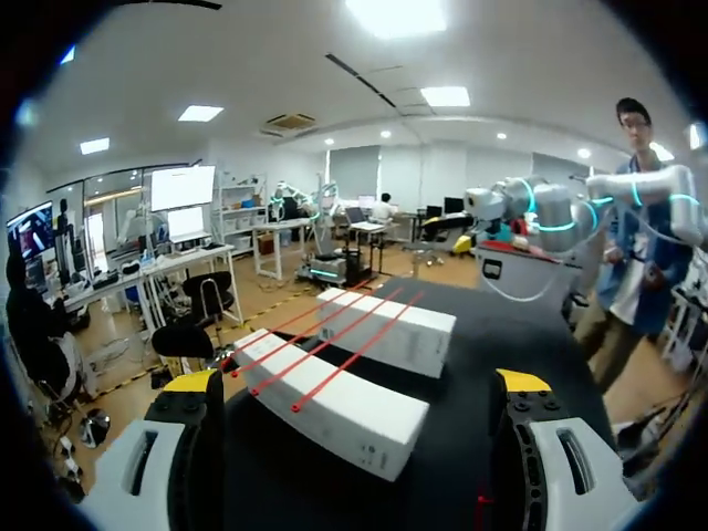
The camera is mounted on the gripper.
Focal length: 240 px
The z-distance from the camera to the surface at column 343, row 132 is 14 ft.
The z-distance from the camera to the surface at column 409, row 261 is 13 ft.
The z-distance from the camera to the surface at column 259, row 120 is 10 ft.
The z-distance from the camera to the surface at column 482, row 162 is 13 ft.
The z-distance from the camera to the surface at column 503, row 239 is 6 ft.
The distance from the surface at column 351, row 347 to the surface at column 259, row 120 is 14 ft.
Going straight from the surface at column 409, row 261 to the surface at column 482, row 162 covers 9 ft.
